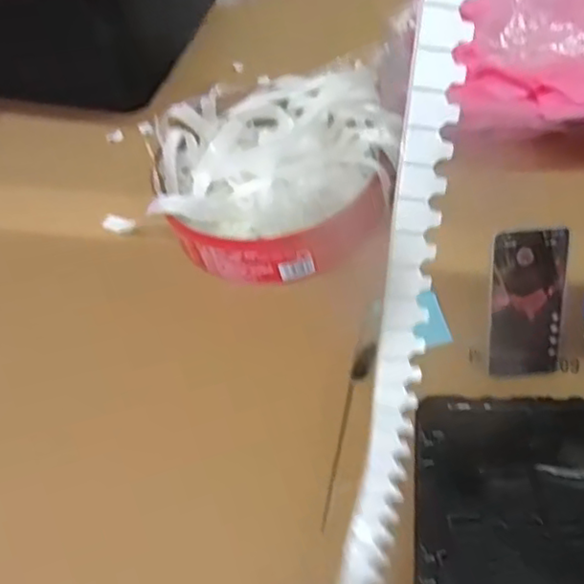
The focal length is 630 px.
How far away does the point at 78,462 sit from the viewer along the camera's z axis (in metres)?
0.73

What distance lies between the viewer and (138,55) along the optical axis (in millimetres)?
1114

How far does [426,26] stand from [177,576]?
0.61 m

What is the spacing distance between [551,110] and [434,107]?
565 millimetres

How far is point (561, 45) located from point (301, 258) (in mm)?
456

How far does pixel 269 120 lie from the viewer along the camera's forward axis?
0.91 m

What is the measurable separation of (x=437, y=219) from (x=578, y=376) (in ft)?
1.23

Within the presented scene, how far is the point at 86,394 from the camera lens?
0.76 metres

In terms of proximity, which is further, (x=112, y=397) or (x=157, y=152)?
(x=157, y=152)

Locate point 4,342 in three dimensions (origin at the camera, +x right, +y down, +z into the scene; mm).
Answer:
(-303, 64, 751)

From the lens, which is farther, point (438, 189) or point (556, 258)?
point (556, 258)

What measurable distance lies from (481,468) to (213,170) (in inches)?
19.94

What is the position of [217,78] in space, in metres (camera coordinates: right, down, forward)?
(-0.103, -0.328, 1.126)

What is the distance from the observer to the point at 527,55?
0.87 meters

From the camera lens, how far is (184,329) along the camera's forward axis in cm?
81.0

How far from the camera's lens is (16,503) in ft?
2.27

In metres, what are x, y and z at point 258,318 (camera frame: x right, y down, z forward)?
(-0.035, 0.040, 0.824)

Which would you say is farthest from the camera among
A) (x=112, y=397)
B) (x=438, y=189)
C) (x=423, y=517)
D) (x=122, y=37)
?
(x=122, y=37)

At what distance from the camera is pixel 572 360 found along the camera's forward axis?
66.3 cm

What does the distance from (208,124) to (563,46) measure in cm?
47.8

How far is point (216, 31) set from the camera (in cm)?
120.5

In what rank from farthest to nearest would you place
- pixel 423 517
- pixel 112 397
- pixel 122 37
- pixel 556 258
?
pixel 122 37 → pixel 112 397 → pixel 556 258 → pixel 423 517

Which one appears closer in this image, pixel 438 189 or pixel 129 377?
pixel 438 189
